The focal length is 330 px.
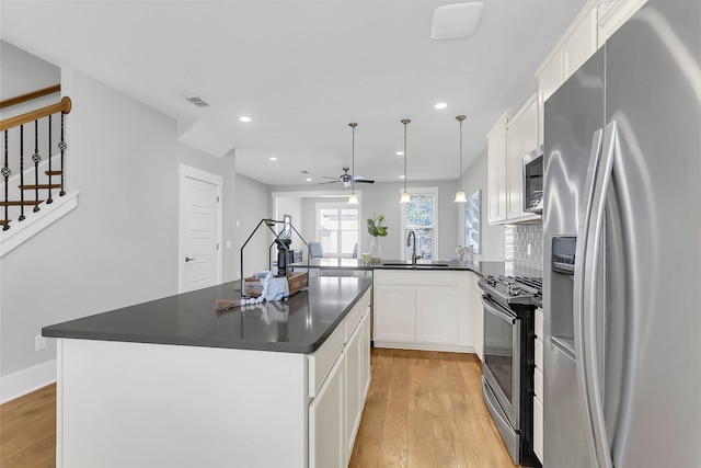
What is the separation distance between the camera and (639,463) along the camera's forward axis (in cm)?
66

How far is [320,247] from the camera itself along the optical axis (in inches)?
360

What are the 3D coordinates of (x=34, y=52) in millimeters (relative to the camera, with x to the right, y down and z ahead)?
(-2437, -1402, 2525)

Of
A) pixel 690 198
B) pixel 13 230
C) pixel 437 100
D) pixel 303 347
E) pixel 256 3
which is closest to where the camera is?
pixel 690 198

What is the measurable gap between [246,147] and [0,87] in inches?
102

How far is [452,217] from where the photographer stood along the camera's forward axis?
7.56 metres

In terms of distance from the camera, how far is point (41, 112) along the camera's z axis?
2568mm

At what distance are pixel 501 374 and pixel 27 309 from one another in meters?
3.47

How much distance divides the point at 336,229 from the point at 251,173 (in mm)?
4135

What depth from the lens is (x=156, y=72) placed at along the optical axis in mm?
2775

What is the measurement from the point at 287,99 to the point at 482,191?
338 centimetres

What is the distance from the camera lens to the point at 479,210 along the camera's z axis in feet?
17.7

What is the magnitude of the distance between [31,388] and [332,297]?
266 centimetres

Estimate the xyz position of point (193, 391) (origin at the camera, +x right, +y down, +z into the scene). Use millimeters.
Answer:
(-541, 543, 1128)

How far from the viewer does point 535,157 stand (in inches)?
80.8

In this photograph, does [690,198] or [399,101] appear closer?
[690,198]

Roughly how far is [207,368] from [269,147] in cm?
433

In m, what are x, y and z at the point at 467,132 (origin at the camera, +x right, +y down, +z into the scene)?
(1.48, -1.29, 4.15)

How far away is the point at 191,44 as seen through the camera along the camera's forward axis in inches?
91.7

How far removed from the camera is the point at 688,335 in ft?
1.88

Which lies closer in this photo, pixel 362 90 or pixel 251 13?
pixel 251 13

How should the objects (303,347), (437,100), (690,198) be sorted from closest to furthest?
(690,198)
(303,347)
(437,100)

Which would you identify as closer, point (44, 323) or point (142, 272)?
point (44, 323)
